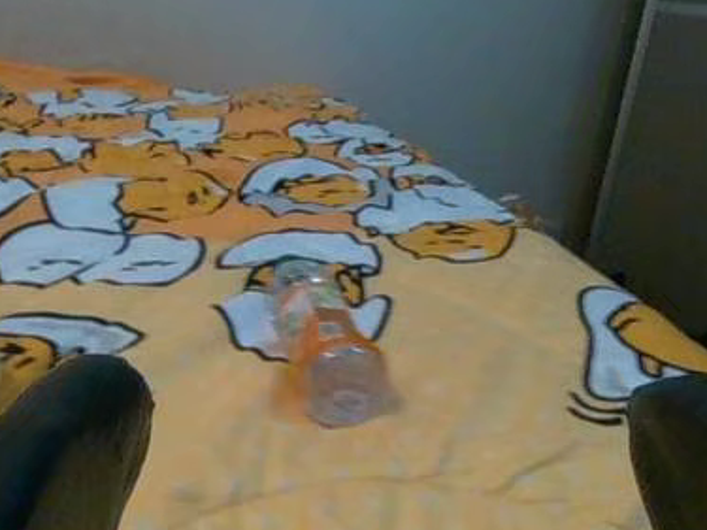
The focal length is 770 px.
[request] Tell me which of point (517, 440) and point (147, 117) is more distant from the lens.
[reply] Point (147, 117) is further.
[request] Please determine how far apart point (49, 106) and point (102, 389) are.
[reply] It's about 45.3 in.
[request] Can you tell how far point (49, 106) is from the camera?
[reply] It's 44.5 in away.
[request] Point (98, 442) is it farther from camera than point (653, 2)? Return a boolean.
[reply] False
